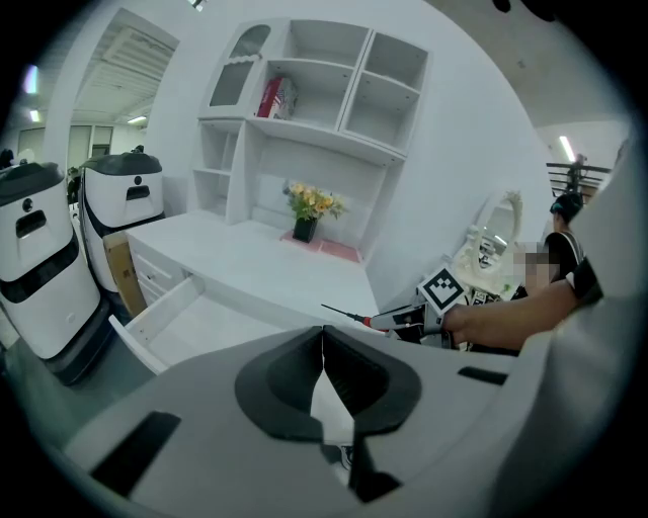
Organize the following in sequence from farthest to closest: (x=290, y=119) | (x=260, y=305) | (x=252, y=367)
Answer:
(x=290, y=119) → (x=260, y=305) → (x=252, y=367)

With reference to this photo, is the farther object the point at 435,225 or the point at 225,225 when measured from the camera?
the point at 435,225

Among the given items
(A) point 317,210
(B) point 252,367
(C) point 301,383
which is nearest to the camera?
(B) point 252,367

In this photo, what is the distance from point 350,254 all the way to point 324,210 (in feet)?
1.055

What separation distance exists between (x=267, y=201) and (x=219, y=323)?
2.381 ft

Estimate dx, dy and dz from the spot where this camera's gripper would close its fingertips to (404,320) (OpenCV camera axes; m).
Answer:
(0.145, 0.068, 0.144)

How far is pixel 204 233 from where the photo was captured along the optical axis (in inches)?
22.07

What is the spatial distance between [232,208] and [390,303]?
1208 millimetres

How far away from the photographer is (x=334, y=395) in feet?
1.004

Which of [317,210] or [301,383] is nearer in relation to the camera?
[301,383]

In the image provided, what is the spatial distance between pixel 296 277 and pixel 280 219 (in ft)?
1.687

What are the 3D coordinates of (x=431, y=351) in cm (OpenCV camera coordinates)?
(5.5, 4.9, 6.0)

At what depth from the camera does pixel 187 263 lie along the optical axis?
0.371 meters

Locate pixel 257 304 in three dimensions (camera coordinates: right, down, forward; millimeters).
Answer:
(-172, 128, 377)

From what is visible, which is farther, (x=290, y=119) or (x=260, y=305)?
(x=290, y=119)

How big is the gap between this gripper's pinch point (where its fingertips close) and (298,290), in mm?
346

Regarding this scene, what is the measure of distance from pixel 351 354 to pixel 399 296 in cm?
116.2

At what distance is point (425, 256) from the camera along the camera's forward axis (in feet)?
3.029

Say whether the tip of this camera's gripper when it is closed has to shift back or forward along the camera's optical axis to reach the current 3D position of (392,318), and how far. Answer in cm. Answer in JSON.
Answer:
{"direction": "forward", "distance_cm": 15.7}

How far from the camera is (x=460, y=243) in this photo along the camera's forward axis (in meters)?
0.857

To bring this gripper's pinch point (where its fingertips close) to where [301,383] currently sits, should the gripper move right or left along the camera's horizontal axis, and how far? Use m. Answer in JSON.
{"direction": "left", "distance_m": 0.021}

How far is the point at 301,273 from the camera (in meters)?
0.530

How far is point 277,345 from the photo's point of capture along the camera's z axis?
7.4 cm

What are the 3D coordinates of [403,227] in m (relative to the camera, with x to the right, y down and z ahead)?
(0.496, -0.177, 0.868)

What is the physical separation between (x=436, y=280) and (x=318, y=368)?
240mm

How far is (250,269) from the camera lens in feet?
1.504

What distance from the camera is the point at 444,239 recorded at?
86.4 centimetres
